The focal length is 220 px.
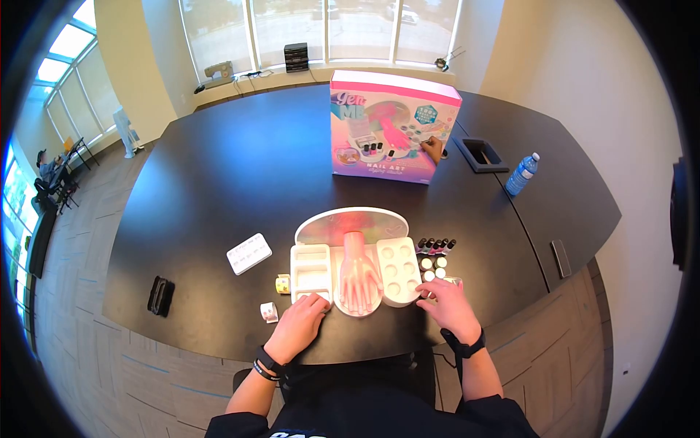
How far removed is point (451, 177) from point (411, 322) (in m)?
0.502

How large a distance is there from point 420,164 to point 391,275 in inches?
12.90

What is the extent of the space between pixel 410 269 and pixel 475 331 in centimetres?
21.0

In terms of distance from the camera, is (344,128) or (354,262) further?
(344,128)

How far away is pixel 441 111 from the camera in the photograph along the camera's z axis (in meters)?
0.461

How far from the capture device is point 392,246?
512mm

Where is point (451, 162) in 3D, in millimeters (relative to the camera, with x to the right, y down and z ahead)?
(390, -190, 755)

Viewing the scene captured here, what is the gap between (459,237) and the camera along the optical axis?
57.6 centimetres

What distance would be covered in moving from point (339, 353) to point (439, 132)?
57.7 centimetres

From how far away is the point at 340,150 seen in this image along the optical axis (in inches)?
23.76

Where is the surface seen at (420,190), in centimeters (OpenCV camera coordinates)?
(23.7, -7.5, 69.2)

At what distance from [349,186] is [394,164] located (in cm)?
15.9

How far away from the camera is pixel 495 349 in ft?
3.300

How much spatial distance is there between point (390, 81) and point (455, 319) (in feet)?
1.674

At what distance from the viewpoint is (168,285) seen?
0.458m

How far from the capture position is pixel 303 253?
0.507 meters

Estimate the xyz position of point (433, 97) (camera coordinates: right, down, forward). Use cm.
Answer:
(19.9, -26.6, 43.5)

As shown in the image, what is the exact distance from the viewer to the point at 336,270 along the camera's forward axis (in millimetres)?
498

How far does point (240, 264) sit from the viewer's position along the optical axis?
512 millimetres
